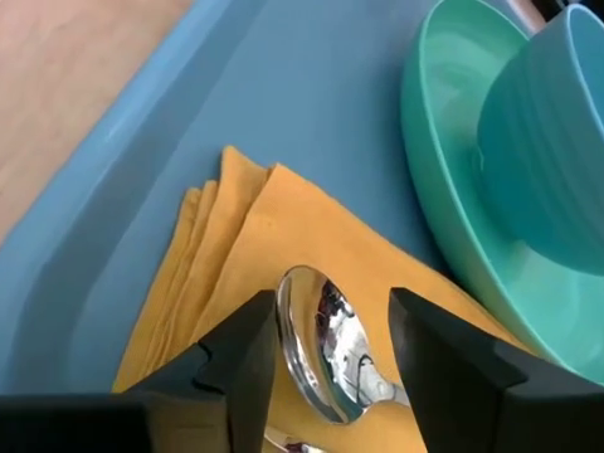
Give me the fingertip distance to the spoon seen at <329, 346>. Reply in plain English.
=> Measured at the fingertips, my distance to the spoon seen at <329, 346> is 1.5 centimeters.
